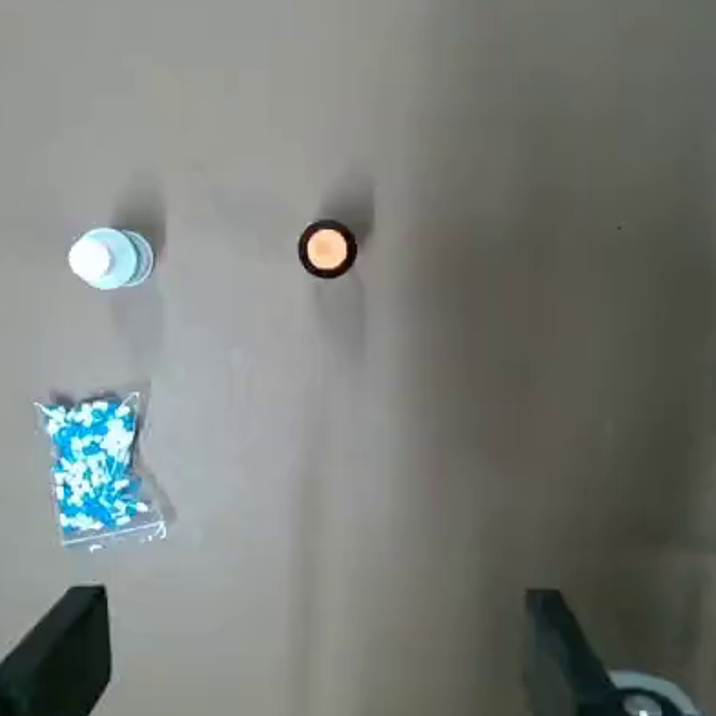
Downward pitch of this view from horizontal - 81°
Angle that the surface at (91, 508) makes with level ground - 5°
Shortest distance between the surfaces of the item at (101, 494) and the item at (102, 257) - 0.095 metres
